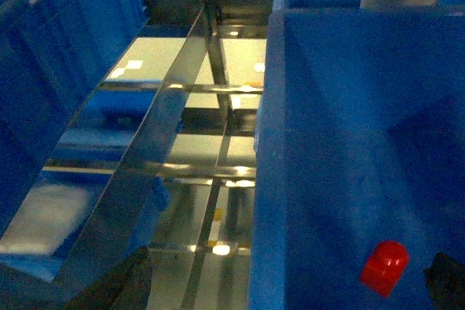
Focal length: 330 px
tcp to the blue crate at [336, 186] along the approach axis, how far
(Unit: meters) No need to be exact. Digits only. 0.28
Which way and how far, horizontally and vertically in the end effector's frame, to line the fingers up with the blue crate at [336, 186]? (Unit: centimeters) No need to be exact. 8 to the right / 14 down
